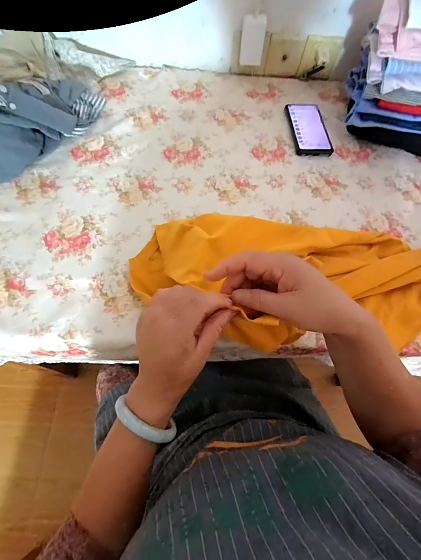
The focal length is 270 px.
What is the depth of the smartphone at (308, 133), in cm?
58.1
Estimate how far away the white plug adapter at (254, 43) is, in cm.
59.4
